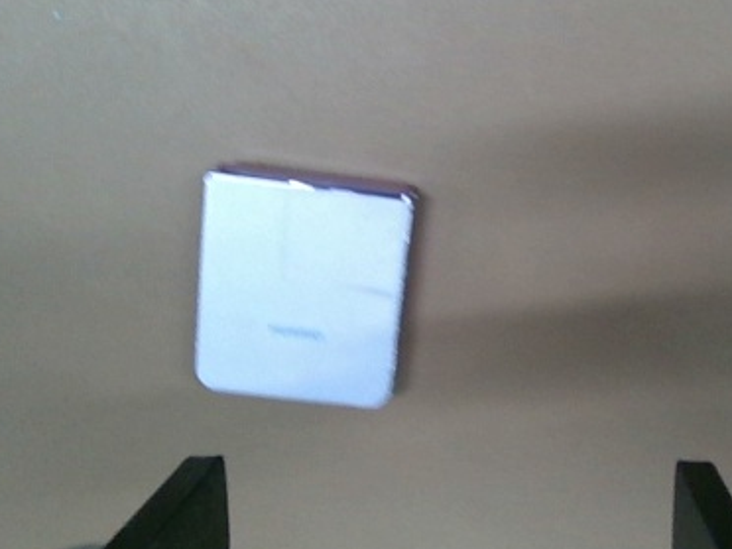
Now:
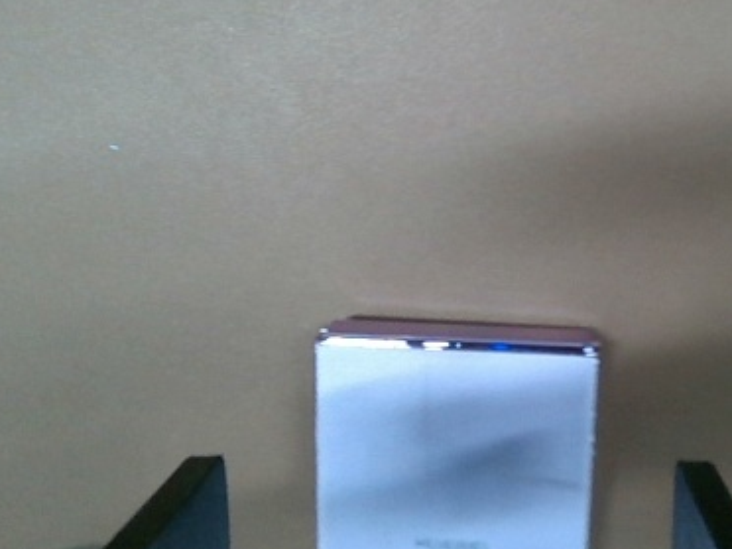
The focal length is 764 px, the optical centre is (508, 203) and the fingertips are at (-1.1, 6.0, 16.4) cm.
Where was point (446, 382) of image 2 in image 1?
[301, 212]
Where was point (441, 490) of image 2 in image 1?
[292, 291]
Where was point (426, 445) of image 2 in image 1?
[283, 257]
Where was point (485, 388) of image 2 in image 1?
[329, 219]
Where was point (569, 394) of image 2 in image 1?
[389, 228]
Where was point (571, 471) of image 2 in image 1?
[388, 284]
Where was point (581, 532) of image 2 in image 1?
[392, 331]
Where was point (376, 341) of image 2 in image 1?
[253, 180]
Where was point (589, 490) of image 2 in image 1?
[400, 301]
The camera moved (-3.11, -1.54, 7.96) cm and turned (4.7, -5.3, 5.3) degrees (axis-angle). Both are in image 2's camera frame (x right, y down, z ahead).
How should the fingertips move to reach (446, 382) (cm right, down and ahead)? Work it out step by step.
In image 1: (301, 212)
Lens distortion: small
With the camera's turn undone = (301, 212) rotated by (-4.7, 5.3, -5.3) degrees = (379, 290)
Parallax in y = 290 - 382 = -92 px
Pixels from centre = 290 - 203 = 87 px
Depth = (focal length × move down - pixels from centre × move ahead) / parallax = (764 × (-1.54) - 87 × 7.96) / (-92) = (-1176.56 - 692.52) / (-92) = -1869.08 / (-92) = 20.3 cm
Right of the camera = (x - centre x) × depth / focal length = (446 - 508) × 20.3 / 764 = -1.6 cm
Down from the camera = (y - centre y) × depth / focal length = (382 - 203) × 20.3 / 764 = 4.8 cm
From the fingertips = (right, down, depth) - fingertips = (-1.6, 4.8, 20.3) - (-1.1, 6.0, 16.4) = (-0.5, -1.2, 3.9) cm
If I closed now, would that point be between the fingertips? no
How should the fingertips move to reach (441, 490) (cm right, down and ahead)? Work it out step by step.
In image 1: (292, 291)
Lens distortion: small
With the camera's turn undone = (292, 291) rotated by (-4.7, 5.3, -5.3) degrees = (376, 369)
Parallax in y = 369 - 490 = -121 px
Pixels from centre = 369 - 203 = 166 px
Depth = (focal length × move down - pixels from centre × move ahead) / parallax = (764 × (-1.54) - 166 × 7.96) / (-121) = (-1176.56 - 1321.36) / (-121) = -2497.92 / (-121) = 20.6 cm
Right of the camera = (x - centre x) × depth / focal length = (441 - 508) × 20.6 / 764 = -1.8 cm
Down from the camera = (y - centre y) × depth / focal length = (490 - 203) × 20.6 / 764 = 7.7 cm
From the fingertips = (right, down, depth) - fingertips = (-1.8, 7.7, 20.6) - (-1.1, 6.0, 16.4) = (-0.7, 1.7, 4.2) cm
If I closed now, would that point be between the fingertips? no
